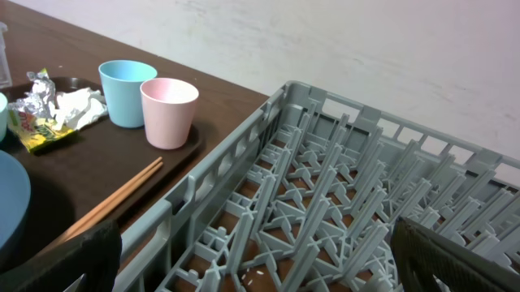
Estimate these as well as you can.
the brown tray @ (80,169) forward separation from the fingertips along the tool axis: 20 centimeters.
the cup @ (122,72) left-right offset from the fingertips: Left 20 centimeters.
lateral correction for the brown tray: Left 22 centimeters.
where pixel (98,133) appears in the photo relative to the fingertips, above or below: Above.
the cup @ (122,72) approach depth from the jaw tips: 33 centimeters.
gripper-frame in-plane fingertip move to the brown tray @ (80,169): Left 22 centimeters / down 9 centimeters.
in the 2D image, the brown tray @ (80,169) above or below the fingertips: Above.
